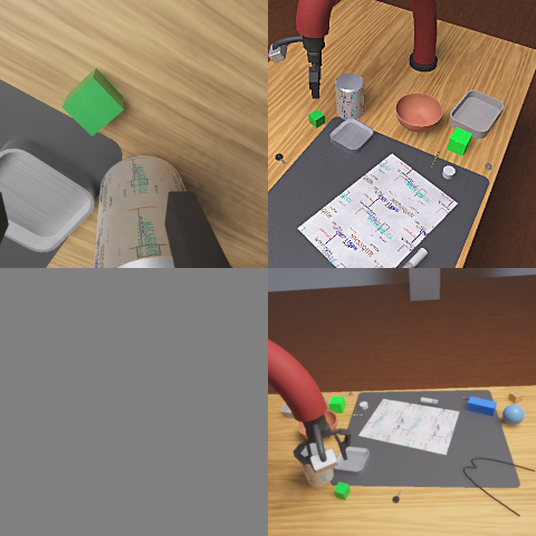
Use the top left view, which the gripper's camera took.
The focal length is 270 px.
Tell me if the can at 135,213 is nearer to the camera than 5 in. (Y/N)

N

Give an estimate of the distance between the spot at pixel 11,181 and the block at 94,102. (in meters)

0.117 m

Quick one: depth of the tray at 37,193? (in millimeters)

244 mm

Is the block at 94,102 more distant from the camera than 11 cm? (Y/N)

Y

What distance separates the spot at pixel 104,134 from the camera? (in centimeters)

22.7 cm

